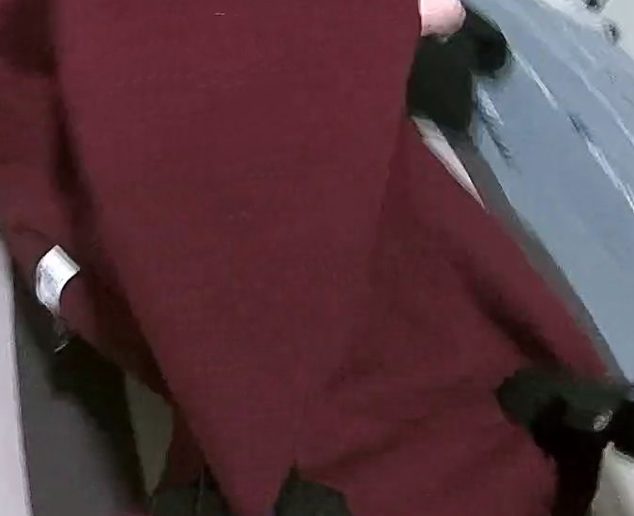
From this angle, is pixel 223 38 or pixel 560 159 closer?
pixel 223 38

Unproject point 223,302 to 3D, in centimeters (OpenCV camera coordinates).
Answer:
(-1.9, 0.9, 11.7)

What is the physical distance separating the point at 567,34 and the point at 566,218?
68.3 cm

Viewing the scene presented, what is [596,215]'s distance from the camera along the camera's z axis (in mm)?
467

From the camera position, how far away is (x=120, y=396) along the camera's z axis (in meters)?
0.197

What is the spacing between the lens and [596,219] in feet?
1.528

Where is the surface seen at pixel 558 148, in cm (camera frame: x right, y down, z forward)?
(24.2, -10.9, 53.2)

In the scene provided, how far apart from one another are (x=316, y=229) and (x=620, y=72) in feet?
3.458

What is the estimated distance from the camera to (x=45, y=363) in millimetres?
192

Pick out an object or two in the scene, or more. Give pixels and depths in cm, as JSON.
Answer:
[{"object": "garment", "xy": [227, 122], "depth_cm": 13.6}]

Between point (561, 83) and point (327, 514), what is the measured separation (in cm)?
73.6

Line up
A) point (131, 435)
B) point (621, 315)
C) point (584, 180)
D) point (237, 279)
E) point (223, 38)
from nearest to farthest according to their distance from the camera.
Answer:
1. point (237, 279)
2. point (223, 38)
3. point (131, 435)
4. point (621, 315)
5. point (584, 180)

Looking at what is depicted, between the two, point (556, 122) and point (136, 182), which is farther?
point (556, 122)

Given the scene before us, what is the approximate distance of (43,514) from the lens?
0.157m

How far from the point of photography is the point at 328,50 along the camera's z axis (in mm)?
151

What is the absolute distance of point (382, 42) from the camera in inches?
6.13

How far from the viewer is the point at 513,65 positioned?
0.647 metres

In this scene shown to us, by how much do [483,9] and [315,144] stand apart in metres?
0.767
